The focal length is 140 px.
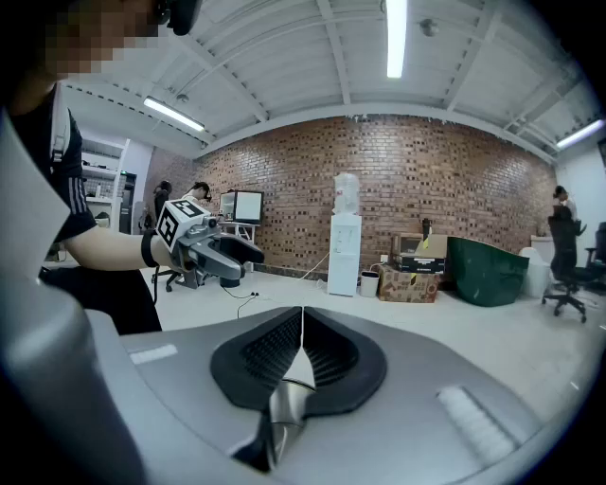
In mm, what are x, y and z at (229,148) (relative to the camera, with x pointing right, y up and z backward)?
(-1541, 1858, -2514)

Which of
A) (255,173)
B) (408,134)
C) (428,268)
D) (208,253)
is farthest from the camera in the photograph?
(255,173)

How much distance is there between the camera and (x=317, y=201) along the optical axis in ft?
6.35

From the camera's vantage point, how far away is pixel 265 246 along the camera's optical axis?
86.68 inches

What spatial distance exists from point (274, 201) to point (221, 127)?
7.232 ft

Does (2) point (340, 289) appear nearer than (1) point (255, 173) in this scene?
Yes

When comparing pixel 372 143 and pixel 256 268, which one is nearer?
pixel 372 143

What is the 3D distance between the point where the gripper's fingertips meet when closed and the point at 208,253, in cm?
16.4

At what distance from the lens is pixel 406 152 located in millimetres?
1515

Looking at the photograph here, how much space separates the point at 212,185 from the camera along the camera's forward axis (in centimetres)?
267.8

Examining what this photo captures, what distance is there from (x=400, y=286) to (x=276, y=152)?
99.68 inches

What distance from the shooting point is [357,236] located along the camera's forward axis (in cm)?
137.0

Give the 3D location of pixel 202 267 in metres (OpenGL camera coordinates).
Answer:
(-0.159, -0.048, -0.195)

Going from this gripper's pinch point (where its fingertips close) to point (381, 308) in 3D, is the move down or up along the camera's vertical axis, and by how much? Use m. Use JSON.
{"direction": "down", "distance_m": 0.598}

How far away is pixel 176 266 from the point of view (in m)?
0.20

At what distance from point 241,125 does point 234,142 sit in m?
0.39

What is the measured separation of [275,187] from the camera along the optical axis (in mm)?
2158

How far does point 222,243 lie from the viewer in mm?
259

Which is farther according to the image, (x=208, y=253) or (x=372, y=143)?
(x=372, y=143)

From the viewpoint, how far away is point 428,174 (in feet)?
4.69

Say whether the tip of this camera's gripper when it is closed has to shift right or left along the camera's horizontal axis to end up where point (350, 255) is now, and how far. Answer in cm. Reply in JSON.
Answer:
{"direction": "right", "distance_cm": 48.6}

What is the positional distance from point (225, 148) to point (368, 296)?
3.65 m

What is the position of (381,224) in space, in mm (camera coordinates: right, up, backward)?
(980, 163, -1665)

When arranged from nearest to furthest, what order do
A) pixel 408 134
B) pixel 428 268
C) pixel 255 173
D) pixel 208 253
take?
pixel 208 253, pixel 428 268, pixel 408 134, pixel 255 173

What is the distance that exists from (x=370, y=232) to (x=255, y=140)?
2528mm

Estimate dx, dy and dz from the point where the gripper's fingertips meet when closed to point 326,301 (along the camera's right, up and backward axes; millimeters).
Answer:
(227, -568, -1184)

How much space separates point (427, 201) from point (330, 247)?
1.41 metres
